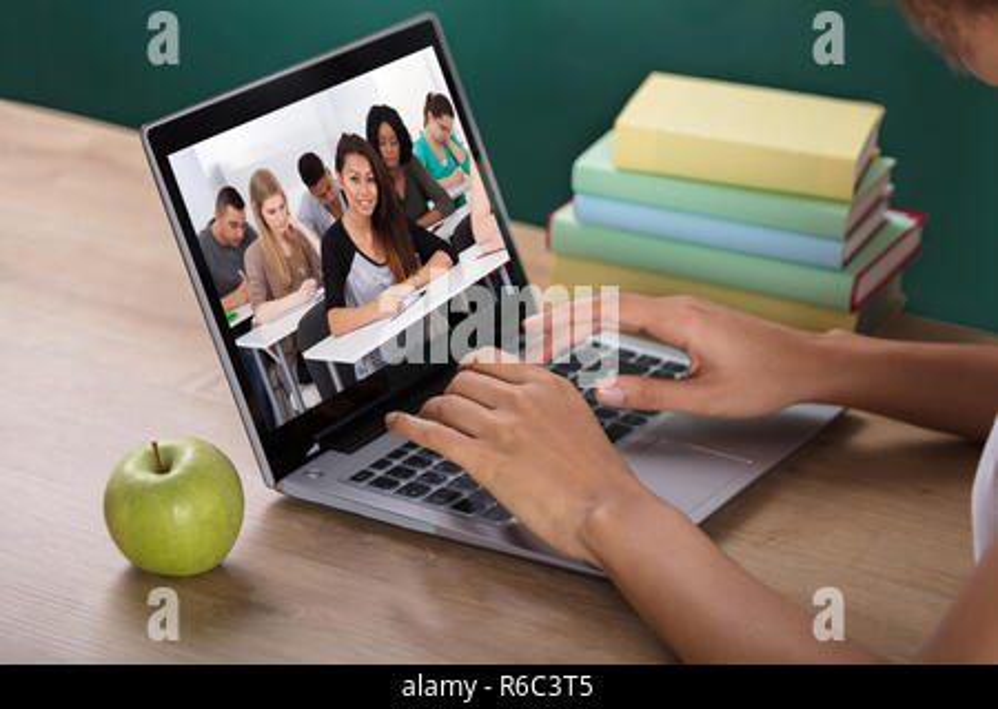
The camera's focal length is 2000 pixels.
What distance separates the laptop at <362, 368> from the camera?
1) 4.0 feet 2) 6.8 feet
1

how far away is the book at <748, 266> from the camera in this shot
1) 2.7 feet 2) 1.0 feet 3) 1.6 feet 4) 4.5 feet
4

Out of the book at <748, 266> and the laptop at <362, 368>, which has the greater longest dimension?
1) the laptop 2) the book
1

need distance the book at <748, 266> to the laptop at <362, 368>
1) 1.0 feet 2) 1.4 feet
1

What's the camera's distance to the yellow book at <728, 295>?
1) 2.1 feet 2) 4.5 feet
2

